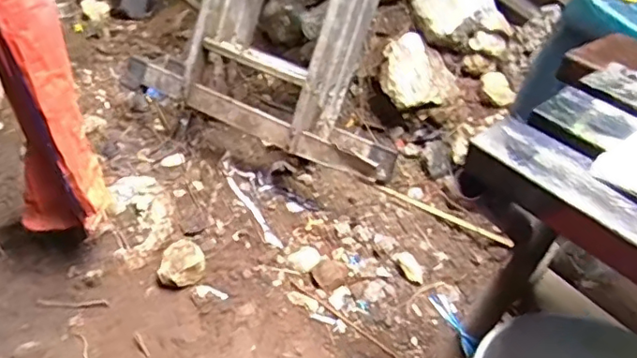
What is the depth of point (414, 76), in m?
1.449
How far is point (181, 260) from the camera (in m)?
1.163
